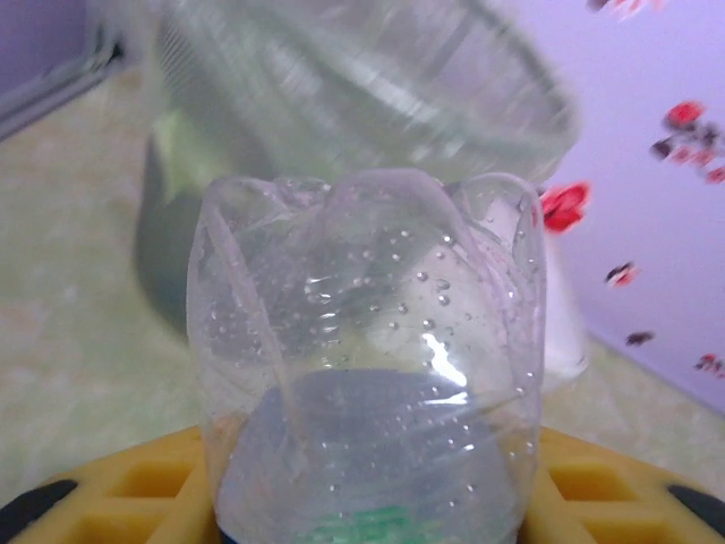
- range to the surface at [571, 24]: 18 inches.
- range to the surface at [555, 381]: 19 inches.
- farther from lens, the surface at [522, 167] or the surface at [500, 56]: The surface at [500, 56].
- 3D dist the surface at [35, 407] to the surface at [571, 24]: 23 inches.
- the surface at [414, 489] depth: 2 inches.
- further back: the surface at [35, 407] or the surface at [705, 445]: The surface at [705, 445].
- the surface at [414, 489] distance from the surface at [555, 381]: 18 inches.
